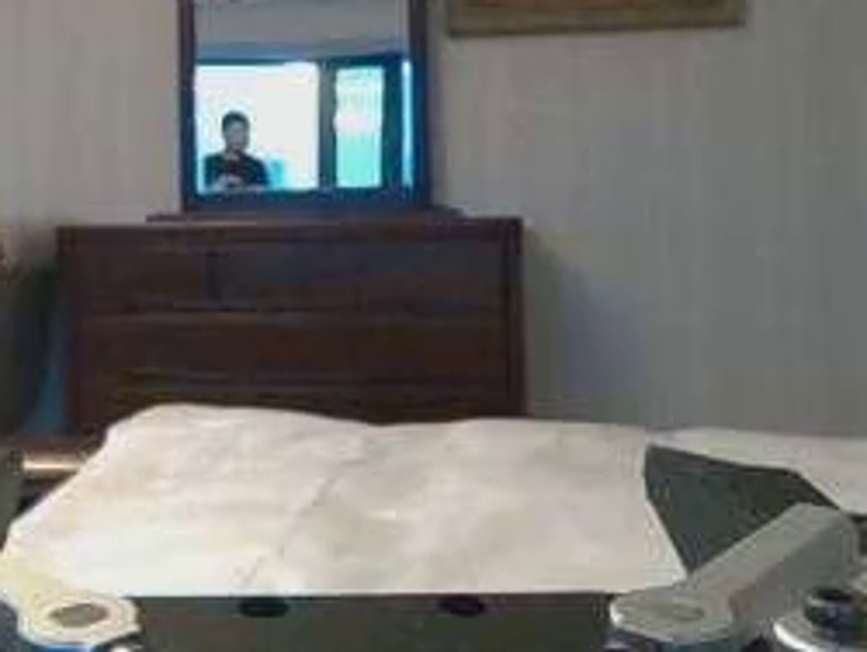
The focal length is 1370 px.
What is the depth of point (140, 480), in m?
1.443
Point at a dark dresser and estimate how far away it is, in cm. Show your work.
Pixel: (362, 317)
Opposite edges: (65, 327), (520, 312)
Size in pixels = sqrt((520 - 65)**2 + (327 - 312)**2) = 455 px
Real size ~ 111.0 cm
Distance = focal length * real size / size in pixels = 1370 * 111.0 / 455 = 334.2 cm
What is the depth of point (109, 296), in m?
3.387
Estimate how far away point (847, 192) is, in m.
3.581
